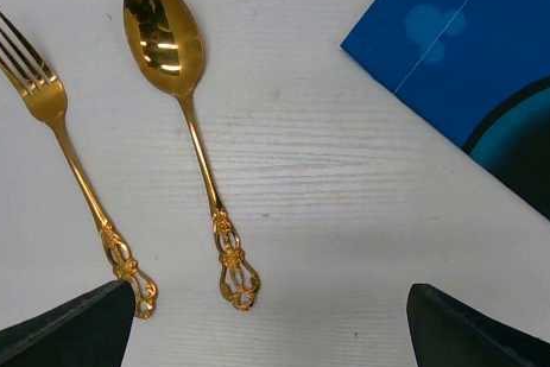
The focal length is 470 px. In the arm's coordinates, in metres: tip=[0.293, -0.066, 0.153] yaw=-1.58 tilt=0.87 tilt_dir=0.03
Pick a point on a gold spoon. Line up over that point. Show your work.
Gold spoon: pixel (158, 23)
Spot straight below the gripper: (288, 262)
Offset right in the image ≈ -0.072 m
Offset up in the image ≈ 0.135 m
Image right, in the arm's axes = (cos(yaw), sin(yaw)) = (cos(-1.58), sin(-1.58)) = (-0.009, -1.000)
Image up, in the arm's axes = (-sin(yaw), cos(yaw)) = (1.000, -0.009)
Move = offset right · image right + offset up · image up = -0.072 · (-0.009, -1.000) + 0.135 · (1.000, -0.009) = (0.136, 0.071) m
Target = tip + move = (0.293, -0.066) + (0.136, 0.071) = (0.429, 0.005) m
Distance to move = √(0.136² + 0.071²) = 0.153 m
Lined up already (within 0.02 m)? 0.153 ≥ 0.02, so no
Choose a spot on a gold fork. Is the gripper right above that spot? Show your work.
Gold fork: pixel (37, 83)
Spot straight below the gripper: (288, 262)
Offset right in the image ≈ -0.156 m
Offset up in the image ≈ 0.110 m
Image right, in the arm's axes = (cos(yaw), sin(yaw)) = (cos(-1.58), sin(-1.58)) = (-0.009, -1.000)
Image up, in the arm's axes = (-sin(yaw), cos(yaw)) = (1.000, -0.009)
Move = offset right · image right + offset up · image up = -0.156 · (-0.009, -1.000) + 0.110 · (1.000, -0.009) = (0.111, 0.155) m
Target = tip + move = (0.293, -0.066) + (0.111, 0.155) = (0.404, 0.089) m
Distance to move = √(0.111² + 0.155²) = 0.191 m
Lined up (within 0.02 m)? 0.191 ≥ 0.02, so no
